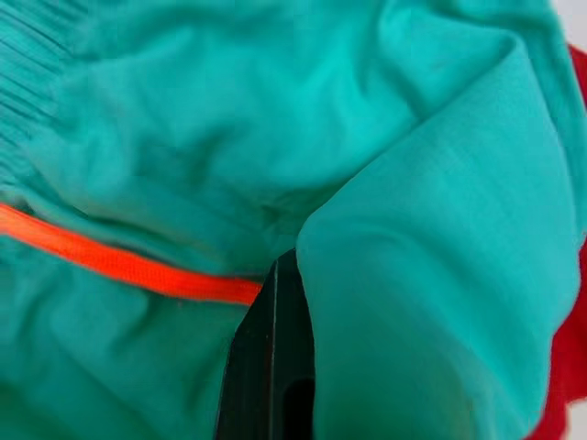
> Checking: how far is the spot at pixel (315, 269) from my camera right now? [centimeters] Number only.
7.0
> What's the spatial distance between the spot at pixel (62, 319) and the spot at pixel (313, 225)? [centimeters] Number only.
6.9
> What's the distance from my viewpoint to the spot at pixel (313, 225)? [centimeters] Number only.
7.6
> Depth estimate for the spot at pixel (46, 378), please. [centimeters] Number only.
9.2
> Need depth of the spot at pixel (62, 319) from the camera. [centimeters] Number only.
9.1
> I want to know how far the spot at pixel (285, 170) is from the camera. [centimeters] Number only.
8.6
> How far back from the lens is the spot at pixel (274, 158)? [centimeters] Number only.
8.6
> Q: distance between the spot at pixel (285, 170) and the spot at pixel (62, 364)? [centimeters] Number only.
7.6
